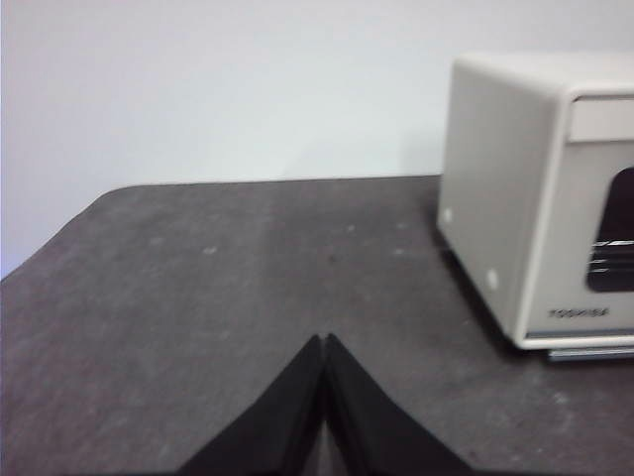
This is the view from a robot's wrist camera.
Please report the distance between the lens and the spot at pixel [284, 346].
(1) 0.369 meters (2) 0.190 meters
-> 1
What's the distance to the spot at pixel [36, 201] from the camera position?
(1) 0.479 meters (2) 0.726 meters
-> 2
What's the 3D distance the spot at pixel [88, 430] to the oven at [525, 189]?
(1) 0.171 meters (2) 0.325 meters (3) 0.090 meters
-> 2
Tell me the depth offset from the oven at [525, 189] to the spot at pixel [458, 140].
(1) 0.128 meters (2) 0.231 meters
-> 1
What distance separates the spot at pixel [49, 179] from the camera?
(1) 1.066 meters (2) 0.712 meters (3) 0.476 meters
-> 2
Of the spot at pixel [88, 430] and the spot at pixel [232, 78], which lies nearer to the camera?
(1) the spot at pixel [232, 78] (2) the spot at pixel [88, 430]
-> 2
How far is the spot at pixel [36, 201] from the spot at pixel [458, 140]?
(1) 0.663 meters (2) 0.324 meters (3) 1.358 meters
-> 1
